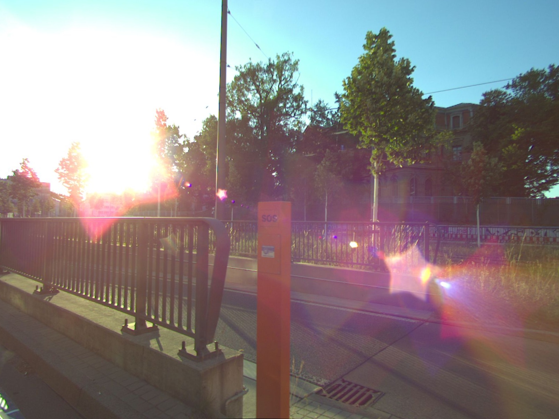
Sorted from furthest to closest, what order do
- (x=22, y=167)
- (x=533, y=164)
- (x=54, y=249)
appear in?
(x=533, y=164) > (x=22, y=167) > (x=54, y=249)

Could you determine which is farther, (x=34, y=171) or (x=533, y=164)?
(x=533, y=164)

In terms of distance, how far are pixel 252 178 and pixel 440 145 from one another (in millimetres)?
37408

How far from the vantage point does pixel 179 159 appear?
1627 centimetres

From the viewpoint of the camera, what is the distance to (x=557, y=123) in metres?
38.3

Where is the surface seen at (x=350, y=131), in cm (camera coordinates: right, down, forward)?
(188, -203, 940)

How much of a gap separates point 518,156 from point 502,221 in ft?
33.2

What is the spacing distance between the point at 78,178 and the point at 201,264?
15.2 meters

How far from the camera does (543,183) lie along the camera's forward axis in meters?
38.4

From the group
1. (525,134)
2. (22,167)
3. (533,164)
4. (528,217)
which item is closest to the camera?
(22,167)

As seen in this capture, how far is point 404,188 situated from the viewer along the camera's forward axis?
55.3 m

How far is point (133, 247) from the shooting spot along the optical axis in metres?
13.2

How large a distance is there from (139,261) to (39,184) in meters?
22.7

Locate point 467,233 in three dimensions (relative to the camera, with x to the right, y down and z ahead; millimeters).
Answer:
(17101, 2143, 32809)

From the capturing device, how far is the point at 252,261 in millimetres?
9113

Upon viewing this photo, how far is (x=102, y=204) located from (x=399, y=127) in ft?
172

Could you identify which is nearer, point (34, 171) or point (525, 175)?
point (34, 171)

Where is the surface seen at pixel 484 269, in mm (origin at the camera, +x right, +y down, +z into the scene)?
(5586, 1593, 9864)

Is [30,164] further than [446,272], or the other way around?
[30,164]

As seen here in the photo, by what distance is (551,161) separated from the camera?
41498 mm

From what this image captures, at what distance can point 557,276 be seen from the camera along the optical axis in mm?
8987

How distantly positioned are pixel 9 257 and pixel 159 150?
34.4ft

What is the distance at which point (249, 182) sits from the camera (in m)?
45.7
